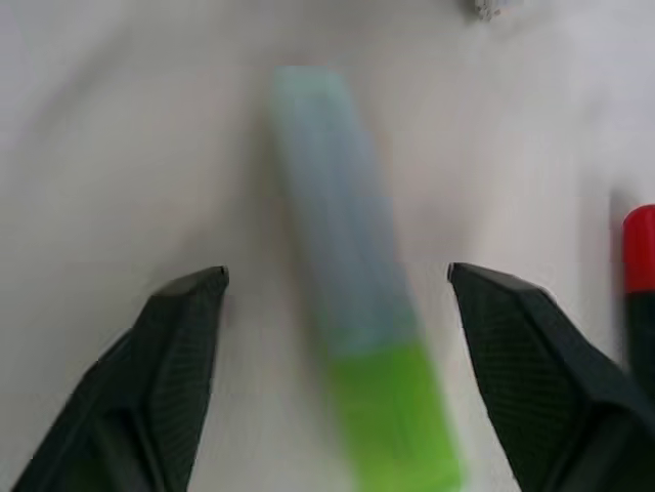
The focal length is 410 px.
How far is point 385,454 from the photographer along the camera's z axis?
8.9 centimetres

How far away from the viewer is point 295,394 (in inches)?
3.75

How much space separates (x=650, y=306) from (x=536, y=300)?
0.095 metres

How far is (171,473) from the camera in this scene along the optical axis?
64 mm

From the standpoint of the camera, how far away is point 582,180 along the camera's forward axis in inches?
6.11

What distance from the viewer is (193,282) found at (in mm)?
83

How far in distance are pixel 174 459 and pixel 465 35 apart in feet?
0.552

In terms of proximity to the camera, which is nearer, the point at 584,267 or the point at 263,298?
the point at 263,298

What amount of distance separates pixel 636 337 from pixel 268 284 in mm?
125

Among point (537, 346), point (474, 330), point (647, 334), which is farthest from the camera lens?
point (647, 334)

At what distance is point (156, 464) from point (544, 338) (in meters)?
0.063

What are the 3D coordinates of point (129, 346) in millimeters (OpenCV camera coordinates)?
(-30, 16, 63)

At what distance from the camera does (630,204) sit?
15.9cm

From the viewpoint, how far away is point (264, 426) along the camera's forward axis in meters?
0.092

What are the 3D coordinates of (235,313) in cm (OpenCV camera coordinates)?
(-2.1, 1.7, 10.0)

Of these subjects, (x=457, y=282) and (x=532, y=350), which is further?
(x=457, y=282)

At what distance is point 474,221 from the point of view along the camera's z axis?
12.6 centimetres
